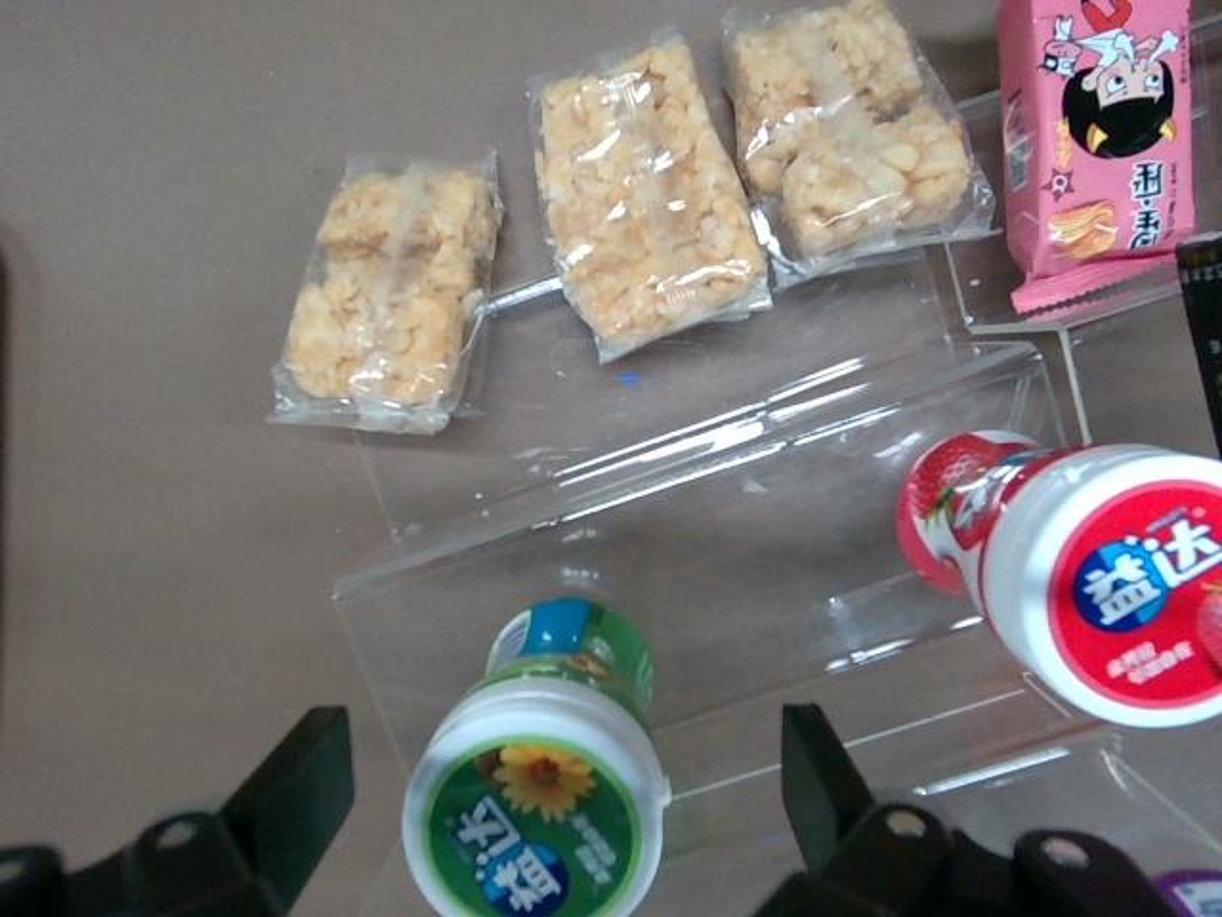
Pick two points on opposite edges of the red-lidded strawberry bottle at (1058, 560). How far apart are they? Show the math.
True size ≈ 5.0 cm
Opposite edges: (1058, 449), (1058, 692)
Size in pixels = 692 - 449 = 243 px
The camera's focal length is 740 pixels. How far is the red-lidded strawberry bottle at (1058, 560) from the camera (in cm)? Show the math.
Distance = focal length × true size / size in pixels = 740 × 5.0 / 243 = 15.2 cm
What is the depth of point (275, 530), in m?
0.322
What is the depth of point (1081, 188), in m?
0.231
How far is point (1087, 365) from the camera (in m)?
0.300
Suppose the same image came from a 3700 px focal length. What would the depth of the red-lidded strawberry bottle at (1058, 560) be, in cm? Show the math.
Distance = focal length × true size / size in pixels = 3700 × 5.0 / 243 = 76.1 cm
